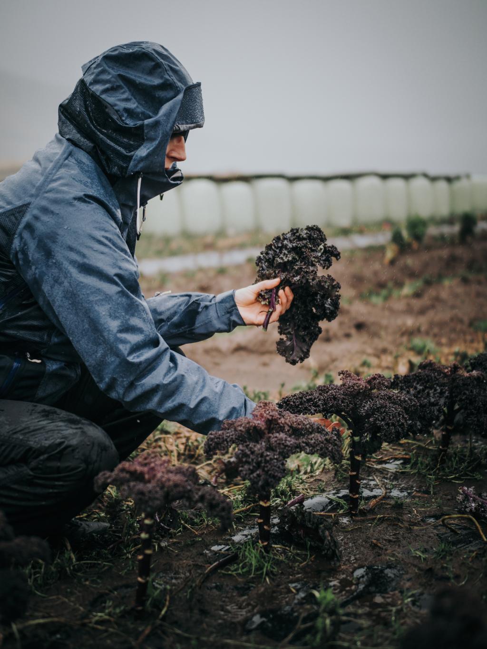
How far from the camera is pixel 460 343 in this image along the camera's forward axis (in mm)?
6703

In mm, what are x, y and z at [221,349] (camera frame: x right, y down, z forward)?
(-260, 297, 6695)

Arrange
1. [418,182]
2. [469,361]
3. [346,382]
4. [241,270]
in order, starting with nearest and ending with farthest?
[346,382] < [469,361] < [241,270] < [418,182]

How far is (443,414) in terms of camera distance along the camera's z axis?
352 cm

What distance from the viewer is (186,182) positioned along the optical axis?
35.1ft

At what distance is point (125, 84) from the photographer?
2859 millimetres

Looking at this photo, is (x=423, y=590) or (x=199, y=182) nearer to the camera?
(x=423, y=590)

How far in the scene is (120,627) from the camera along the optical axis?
2.32 metres

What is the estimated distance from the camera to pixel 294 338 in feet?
11.6

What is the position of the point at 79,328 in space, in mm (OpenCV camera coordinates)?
(-760, 18, 2631)

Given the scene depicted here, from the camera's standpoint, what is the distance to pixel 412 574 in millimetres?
2656

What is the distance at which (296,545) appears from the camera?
293 centimetres

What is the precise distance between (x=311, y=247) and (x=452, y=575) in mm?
1895

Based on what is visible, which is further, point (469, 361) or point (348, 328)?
point (348, 328)

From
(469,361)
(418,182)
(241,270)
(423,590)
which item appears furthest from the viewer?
(418,182)

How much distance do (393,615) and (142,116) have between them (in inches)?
101

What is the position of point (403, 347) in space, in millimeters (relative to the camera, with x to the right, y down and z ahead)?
(1830, 267, 6508)

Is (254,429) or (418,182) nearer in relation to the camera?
(254,429)

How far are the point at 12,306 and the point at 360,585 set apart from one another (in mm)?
2148

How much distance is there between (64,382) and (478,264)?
28.8 feet

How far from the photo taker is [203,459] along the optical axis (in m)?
4.28

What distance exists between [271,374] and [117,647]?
400cm

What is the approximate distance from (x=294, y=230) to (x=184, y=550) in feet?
6.35
